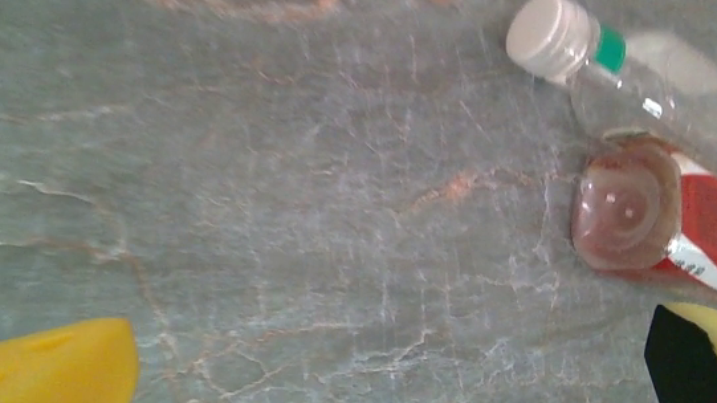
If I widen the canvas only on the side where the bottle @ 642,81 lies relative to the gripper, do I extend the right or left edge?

Right.

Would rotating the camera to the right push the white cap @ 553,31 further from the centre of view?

No.

